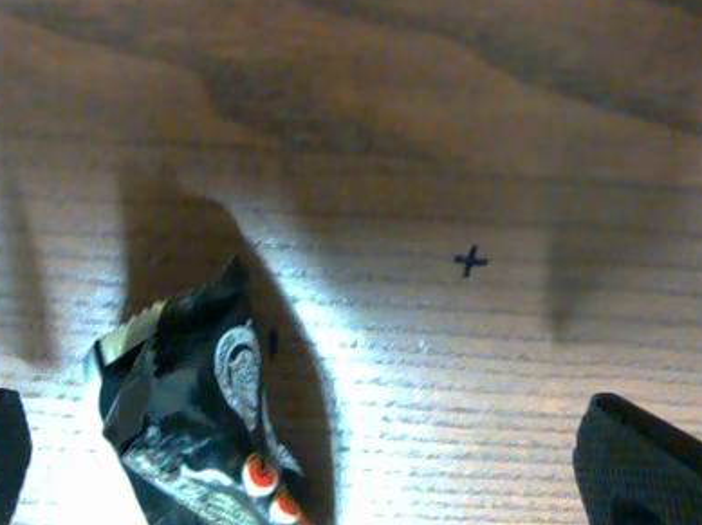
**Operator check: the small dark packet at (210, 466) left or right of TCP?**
Left

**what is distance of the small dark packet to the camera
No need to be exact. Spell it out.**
Eight centimetres

